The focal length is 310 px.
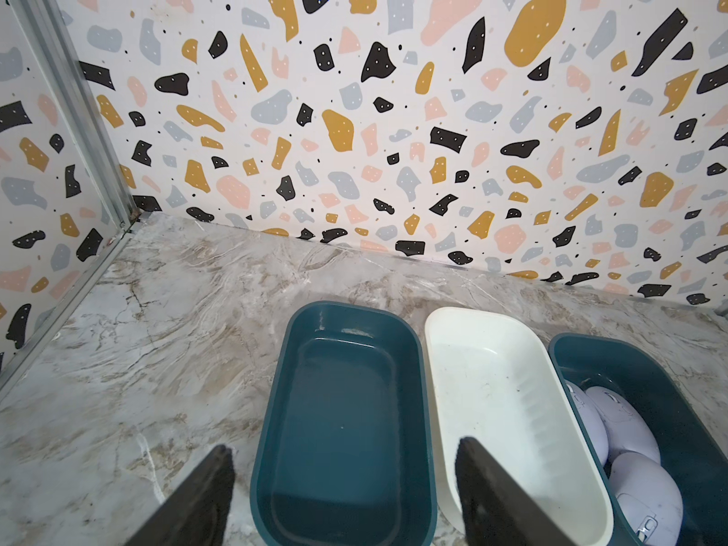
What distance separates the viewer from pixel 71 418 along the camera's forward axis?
29.4 cm

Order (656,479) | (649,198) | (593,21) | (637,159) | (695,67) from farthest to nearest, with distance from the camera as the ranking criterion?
(649,198) > (637,159) > (695,67) > (593,21) > (656,479)

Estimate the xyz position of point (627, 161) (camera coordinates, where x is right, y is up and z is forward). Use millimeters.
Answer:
(376, 150, 480)

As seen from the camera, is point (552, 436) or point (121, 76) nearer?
point (552, 436)

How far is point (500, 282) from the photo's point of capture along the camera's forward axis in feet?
1.909

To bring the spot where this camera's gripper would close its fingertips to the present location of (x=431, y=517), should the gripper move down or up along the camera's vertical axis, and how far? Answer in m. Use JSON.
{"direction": "down", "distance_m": 0.140}

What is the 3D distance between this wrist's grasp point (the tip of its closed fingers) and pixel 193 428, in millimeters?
305

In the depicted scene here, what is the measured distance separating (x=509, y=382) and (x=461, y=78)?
14.91 inches

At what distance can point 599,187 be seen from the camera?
0.505 meters

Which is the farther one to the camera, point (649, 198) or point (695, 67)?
point (649, 198)

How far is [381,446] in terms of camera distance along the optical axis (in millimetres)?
345

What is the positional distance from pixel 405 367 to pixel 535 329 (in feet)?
0.854

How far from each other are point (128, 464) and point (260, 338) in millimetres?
183

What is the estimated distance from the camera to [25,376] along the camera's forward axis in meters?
0.309

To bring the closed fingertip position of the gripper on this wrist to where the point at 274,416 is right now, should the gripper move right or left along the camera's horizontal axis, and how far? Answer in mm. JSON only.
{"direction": "left", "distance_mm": 83}

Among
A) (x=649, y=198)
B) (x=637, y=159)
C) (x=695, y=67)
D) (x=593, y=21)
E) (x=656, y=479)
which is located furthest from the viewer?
(x=649, y=198)

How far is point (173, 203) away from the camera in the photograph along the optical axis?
0.521 metres

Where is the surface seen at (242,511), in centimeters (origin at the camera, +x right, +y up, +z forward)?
(-11.9, -21.6, 27.9)

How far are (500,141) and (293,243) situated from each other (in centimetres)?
35.3

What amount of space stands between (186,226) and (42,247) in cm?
18.7

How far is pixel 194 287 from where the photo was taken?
1.422ft

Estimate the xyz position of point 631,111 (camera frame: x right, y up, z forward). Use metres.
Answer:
(0.345, 0.196, 0.437)

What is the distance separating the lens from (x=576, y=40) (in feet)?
1.267

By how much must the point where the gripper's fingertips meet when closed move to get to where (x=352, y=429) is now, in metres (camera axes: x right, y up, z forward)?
(-0.006, -0.117, 0.257)

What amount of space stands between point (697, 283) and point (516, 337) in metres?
0.480

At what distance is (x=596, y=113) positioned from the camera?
43.8 cm
